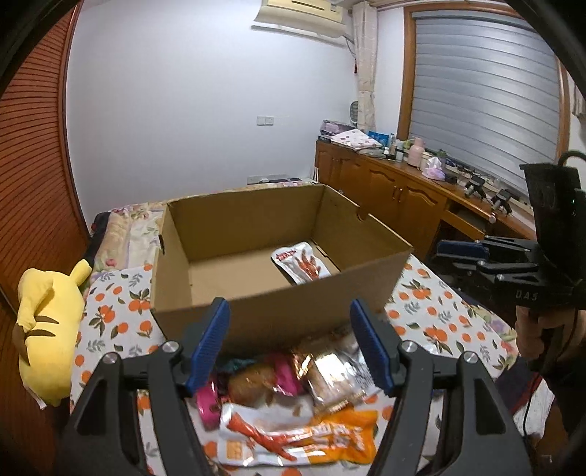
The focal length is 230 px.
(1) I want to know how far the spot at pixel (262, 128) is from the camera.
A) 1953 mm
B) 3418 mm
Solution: A
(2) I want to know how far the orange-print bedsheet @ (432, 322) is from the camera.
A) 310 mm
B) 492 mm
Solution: A
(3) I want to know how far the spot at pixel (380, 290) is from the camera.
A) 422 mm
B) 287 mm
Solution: B
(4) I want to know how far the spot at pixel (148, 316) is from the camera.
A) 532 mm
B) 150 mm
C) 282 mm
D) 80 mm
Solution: C
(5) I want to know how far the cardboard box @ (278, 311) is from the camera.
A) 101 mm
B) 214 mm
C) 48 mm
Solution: B
